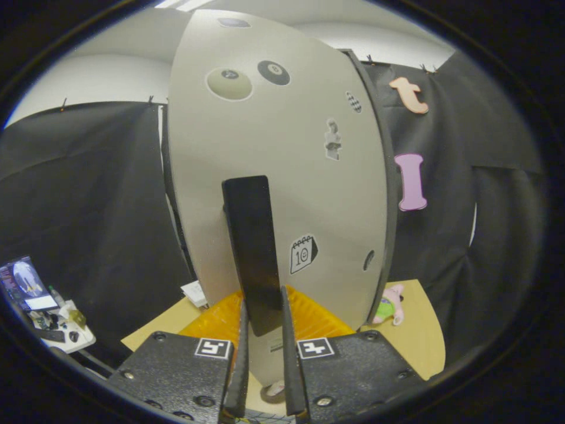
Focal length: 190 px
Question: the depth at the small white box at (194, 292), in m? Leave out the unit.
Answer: 0.664

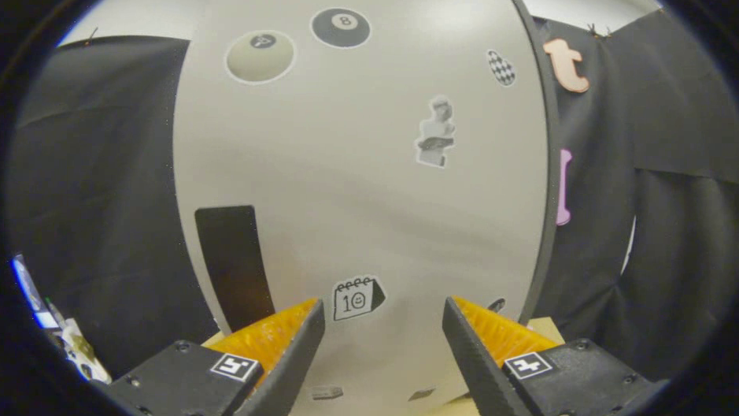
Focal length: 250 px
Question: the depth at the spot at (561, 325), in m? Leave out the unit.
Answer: 0.665

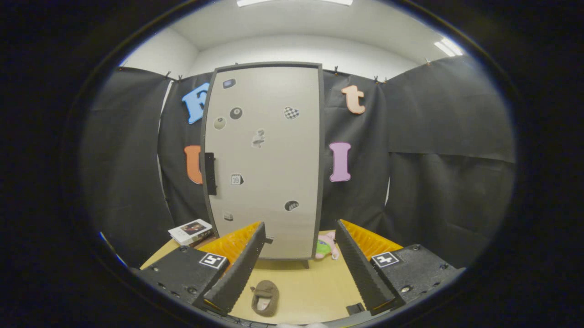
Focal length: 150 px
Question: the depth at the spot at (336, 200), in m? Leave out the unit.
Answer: 1.006

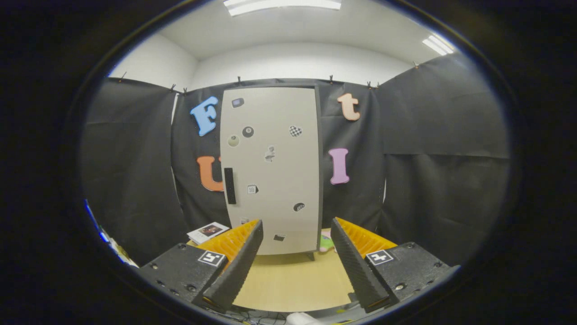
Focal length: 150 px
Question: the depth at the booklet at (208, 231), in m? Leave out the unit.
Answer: 0.683

